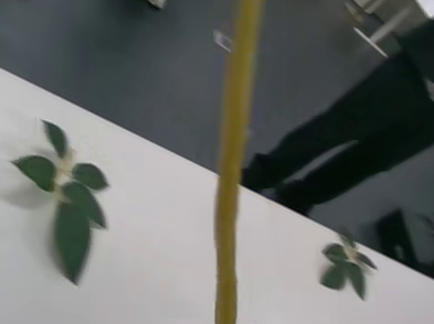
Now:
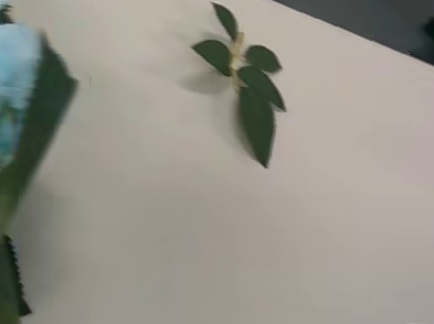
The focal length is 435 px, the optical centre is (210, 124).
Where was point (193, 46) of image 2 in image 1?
[14, 162]
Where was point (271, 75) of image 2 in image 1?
[96, 193]
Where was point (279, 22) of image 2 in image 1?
[113, 143]
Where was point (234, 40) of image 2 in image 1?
[62, 157]
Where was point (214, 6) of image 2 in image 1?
[46, 124]
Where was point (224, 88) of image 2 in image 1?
[45, 203]
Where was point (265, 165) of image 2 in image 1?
[74, 282]
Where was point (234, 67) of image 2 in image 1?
[59, 183]
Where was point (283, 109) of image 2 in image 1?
[103, 227]
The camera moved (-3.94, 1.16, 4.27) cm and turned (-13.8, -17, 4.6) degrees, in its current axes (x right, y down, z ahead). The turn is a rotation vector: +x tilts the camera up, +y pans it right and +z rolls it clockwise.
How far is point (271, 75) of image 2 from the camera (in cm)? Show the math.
Same point in image 1: (96, 193)
Lens distortion: small
Corrected for the turn = (96, 193) rotated by (13.8, 17, -4.6) degrees = (230, 90)
Parallax in x = 230 − 271 = -41 px
Pixels from centre = 230 − 210 = 20 px
Depth = (focal length × move right − pixels from centre × move ahead) / parallax = (435 × (-3.94) − 20 × 4.27) / (-41) = (-1713.9 − 85.4) / (-41) = -1799.3 / (-41) = 43.9 cm
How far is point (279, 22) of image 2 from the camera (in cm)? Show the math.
Same point in image 1: (113, 143)
Lens distortion: small
Corrected for the turn = (113, 143) rotated by (13.8, 17, -4.6) degrees = (241, 40)
Parallax in x = 241 − 279 = -38 px
Pixels from centre = 241 − 210 = 31 px
Depth = (focal length × move right − pixels from centre × move ahead) / parallax = (435 × (-3.94) − 31 × 4.27) / (-38) = (-1713.9 − 132.37) / (-38) = -1846.27 / (-38) = 48.6 cm
